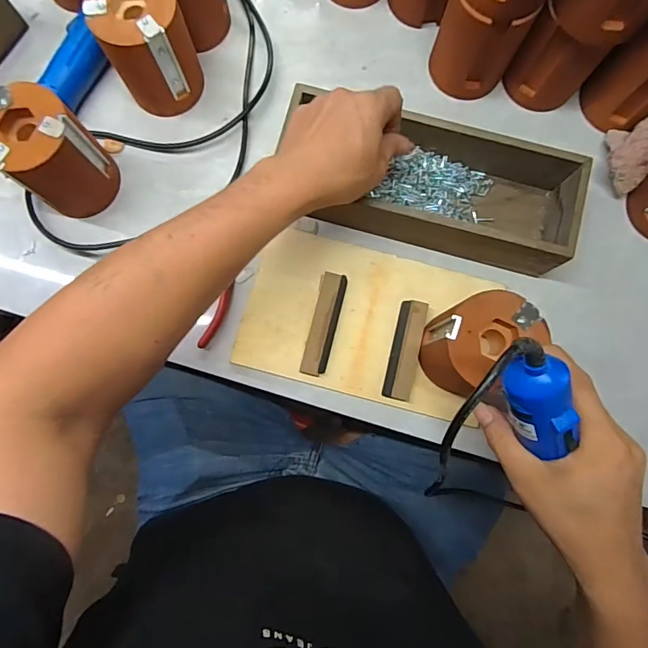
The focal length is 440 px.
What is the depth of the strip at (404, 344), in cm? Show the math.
Edges: (416, 300), (395, 399)
Physical size ≈ 9.7 cm
Size in pixels = √((416 - 395)² + (399 - 300)²) = 101 px
Distance from the camera = focal length · physical size / size in pixels = 440 · 9.7 / 101 = 42.3 cm
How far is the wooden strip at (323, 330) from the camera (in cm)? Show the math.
Edges: (336, 273), (311, 376)
Physical size ≈ 10.2 cm
Size in pixels = √((336 - 311)² + (376 - 273)²) = 106 px
Distance from the camera = focal length · physical size / size in pixels = 440 · 10.2 / 106 = 42.3 cm
